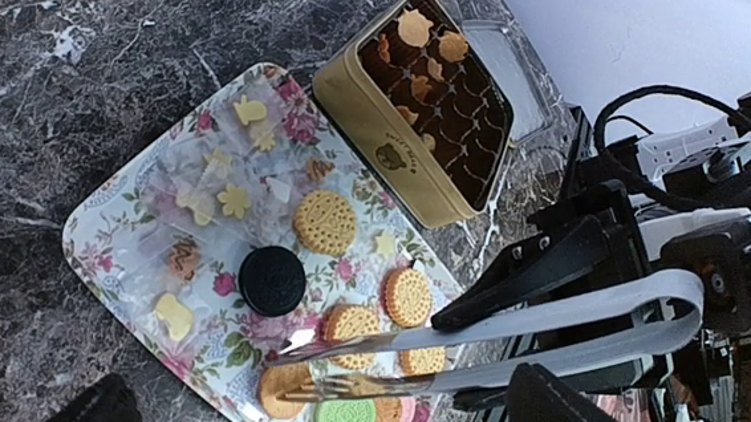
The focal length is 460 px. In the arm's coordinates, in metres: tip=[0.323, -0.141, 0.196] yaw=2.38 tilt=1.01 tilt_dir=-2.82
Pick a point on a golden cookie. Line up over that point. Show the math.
Golden cookie: at (324, 218)
Spot straight below the gripper: (133, 364)
Error right in the picture: about 0.126 m
Error up in the picture: about 0.107 m
Picture right, in the arm's axes = (cos(yaw), sin(yaw)) = (cos(2.38), sin(2.38)) = (-0.724, 0.690)
Picture up, in the arm's axes = (-sin(yaw), cos(yaw)) = (-0.690, -0.724)
Move = error right * picture right + error up * picture up = 0.126 * (-0.724, 0.690) + 0.107 * (-0.690, -0.724) = (-0.165, 0.009) m
Target = tip + move = (0.323, -0.141) + (-0.165, 0.009) = (0.158, -0.132) m
Distance to move = sqrt((-0.165)^2 + 0.009^2) = 0.165 m
Lined up before moving (within 0.02 m)? 0.165 >= 0.02, so no
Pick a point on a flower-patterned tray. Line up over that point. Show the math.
Flower-patterned tray: at (121, 231)
Spot straight below the gripper: (133, 364)
Error right in the picture: about -0.014 m
Error up in the picture: about 0.077 m
Picture right, in the arm's axes = (cos(yaw), sin(yaw)) = (cos(2.38), sin(2.38)) = (-0.724, 0.690)
Picture up, in the arm's axes = (-sin(yaw), cos(yaw)) = (-0.690, -0.724)
Move = error right * picture right + error up * picture up = -0.014 * (-0.724, 0.690) + 0.077 * (-0.690, -0.724) = (-0.043, -0.065) m
Target = tip + move = (0.323, -0.141) + (-0.043, -0.065) = (0.280, -0.206) m
Distance to move = sqrt((-0.043)^2 + (-0.065)^2) = 0.078 m
Lined up before moving (within 0.02 m)? 0.078 >= 0.02, so no
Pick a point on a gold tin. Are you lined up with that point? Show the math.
Gold tin: at (348, 92)
Spot straight below the gripper: (133, 364)
Error right in the picture: about 0.135 m
Error up in the picture: about 0.206 m
Picture right, in the arm's axes = (cos(yaw), sin(yaw)) = (cos(2.38), sin(2.38)) = (-0.724, 0.690)
Picture up, in the arm's axes = (-sin(yaw), cos(yaw)) = (-0.690, -0.724)
Move = error right * picture right + error up * picture up = 0.135 * (-0.724, 0.690) + 0.206 * (-0.690, -0.724) = (-0.240, -0.056) m
Target = tip + move = (0.323, -0.141) + (-0.240, -0.056) = (0.083, -0.197) m
Distance to move = sqrt((-0.240)^2 + (-0.056)^2) = 0.246 m
Lined up (within 0.02 m)? 0.246 >= 0.02, so no
